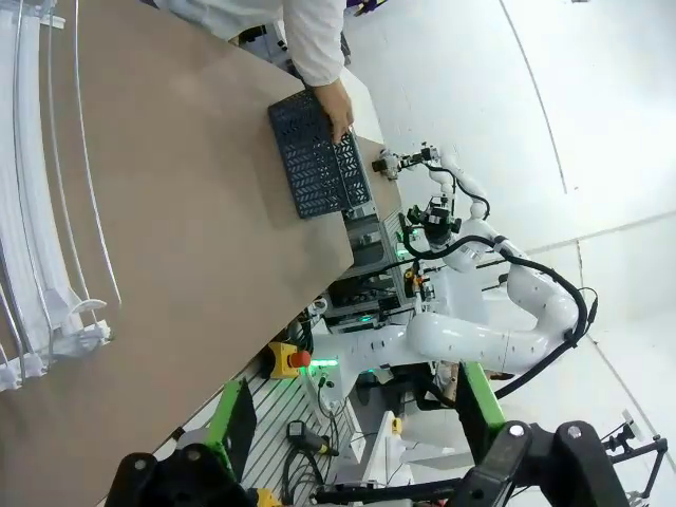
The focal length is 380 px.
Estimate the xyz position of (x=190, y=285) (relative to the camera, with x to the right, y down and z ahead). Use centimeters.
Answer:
(-20.4, 1.6, 47.4)

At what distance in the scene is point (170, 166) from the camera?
474 mm

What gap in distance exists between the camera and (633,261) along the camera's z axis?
3.04 m

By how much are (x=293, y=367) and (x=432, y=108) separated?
3411mm

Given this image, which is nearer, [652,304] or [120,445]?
[120,445]

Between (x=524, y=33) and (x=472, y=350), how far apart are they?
3.64 meters

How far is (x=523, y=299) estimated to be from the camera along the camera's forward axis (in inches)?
36.58

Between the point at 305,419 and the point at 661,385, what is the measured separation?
9.362 feet

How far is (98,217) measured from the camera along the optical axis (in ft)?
1.14

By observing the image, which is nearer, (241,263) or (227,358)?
(227,358)

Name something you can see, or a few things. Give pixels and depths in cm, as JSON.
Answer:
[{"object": "dispenser", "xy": [42, 211], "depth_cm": 27.3}, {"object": "basket", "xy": [313, 175], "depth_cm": 82.1}]

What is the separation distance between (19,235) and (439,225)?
3.360 ft

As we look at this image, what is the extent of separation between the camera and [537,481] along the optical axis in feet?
0.33

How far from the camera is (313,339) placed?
104.2 centimetres

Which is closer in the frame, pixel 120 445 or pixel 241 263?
pixel 120 445

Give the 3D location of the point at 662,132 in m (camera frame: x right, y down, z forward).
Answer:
(3.122, -1.388, 2.640)

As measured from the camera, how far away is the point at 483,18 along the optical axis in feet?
10.13

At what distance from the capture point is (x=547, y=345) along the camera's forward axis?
0.80 m
